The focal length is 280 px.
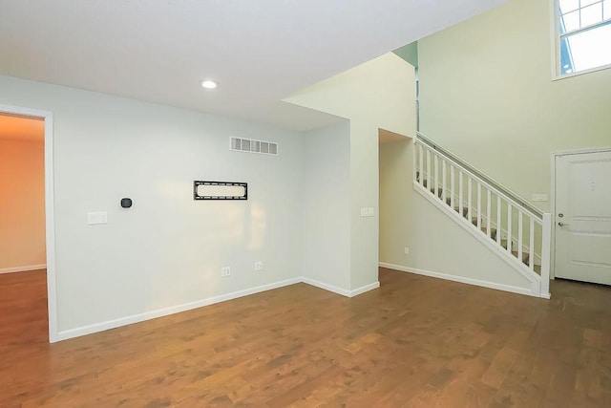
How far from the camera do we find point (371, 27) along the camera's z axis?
6.00 feet

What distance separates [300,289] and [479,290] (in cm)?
261

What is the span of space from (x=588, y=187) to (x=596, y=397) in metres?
3.93

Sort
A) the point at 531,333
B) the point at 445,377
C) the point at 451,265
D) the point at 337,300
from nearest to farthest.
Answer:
the point at 445,377
the point at 531,333
the point at 337,300
the point at 451,265

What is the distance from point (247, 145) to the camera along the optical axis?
13.1 feet

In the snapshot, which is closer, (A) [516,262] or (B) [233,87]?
(B) [233,87]

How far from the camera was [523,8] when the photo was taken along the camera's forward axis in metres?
5.02

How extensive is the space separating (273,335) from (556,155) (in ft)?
17.4

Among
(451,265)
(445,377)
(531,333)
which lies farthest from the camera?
(451,265)

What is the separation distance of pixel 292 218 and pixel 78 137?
282cm

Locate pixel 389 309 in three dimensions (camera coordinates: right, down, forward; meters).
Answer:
(1.04, 1.30, 3.49)

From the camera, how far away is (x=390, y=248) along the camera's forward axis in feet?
18.1

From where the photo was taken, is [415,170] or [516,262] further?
[415,170]

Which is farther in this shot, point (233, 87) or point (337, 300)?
point (337, 300)

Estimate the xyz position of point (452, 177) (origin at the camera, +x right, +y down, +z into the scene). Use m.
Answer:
(2.42, -0.44, 4.64)

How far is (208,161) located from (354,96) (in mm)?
2177

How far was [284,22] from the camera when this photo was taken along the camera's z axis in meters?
1.78

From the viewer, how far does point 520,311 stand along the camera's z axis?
335 cm

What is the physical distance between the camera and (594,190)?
4.43 m

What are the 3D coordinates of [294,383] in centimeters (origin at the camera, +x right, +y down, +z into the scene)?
(-8, 131, 207)

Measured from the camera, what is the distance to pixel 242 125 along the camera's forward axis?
394cm

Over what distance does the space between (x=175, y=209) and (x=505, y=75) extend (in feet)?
19.9

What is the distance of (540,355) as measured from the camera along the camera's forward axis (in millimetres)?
2404
